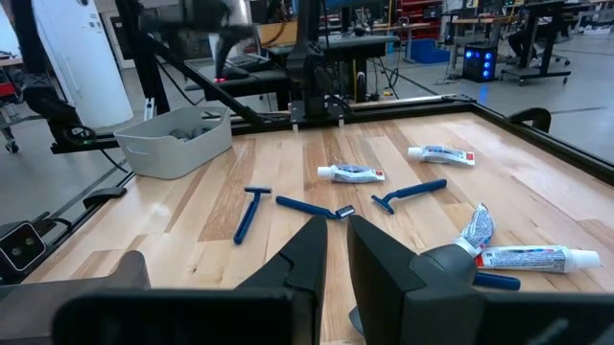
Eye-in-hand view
Operator: Which would the camera see as farther away: the spot at pixel (x=340, y=124) or the spot at pixel (x=263, y=107)?
Robot: My answer is the spot at pixel (x=263, y=107).
Operator: Tell me whether the spot at pixel (x=599, y=226) is closer to the camera than the spot at pixel (x=489, y=116). Reply YES or NO.
Robot: YES
Operator: delta depth the spot at pixel (x=398, y=116) vs the spot at pixel (x=63, y=226)?
Robot: The gap is 309mm.
Operator: How far back from the lens is the spot at pixel (x=261, y=126)?
Robot: Close to 749mm.
